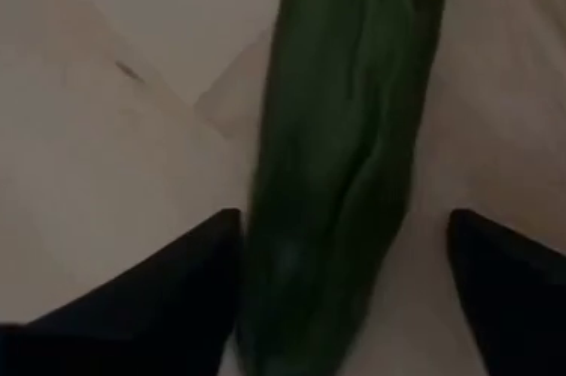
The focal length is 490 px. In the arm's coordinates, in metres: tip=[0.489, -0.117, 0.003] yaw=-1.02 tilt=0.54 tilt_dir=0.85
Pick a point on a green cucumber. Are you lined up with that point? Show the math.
Green cucumber: pixel (352, 101)
Where the gripper would land: (355, 235)
Error right in the picture ≈ 0.002 m
Error up in the picture ≈ 0.025 m
Picture right, in the arm's axes = (cos(yaw), sin(yaw)) = (cos(-1.02), sin(-1.02)) = (0.523, -0.852)
Picture up, in the arm's axes = (-sin(yaw), cos(yaw)) = (0.852, 0.523)
Move = error right × picture right + error up × picture up = 0.002 × (0.523, -0.852) + 0.025 × (0.852, 0.523) = (0.022, 0.011) m
Target = tip + move = (0.489, -0.117) + (0.022, 0.011) = (0.511, -0.106) m
Length of the move = √(0.022² + 0.011²) = 0.025 m
Lined up (within 0.02 m)? 0.025 ≥ 0.02, so no
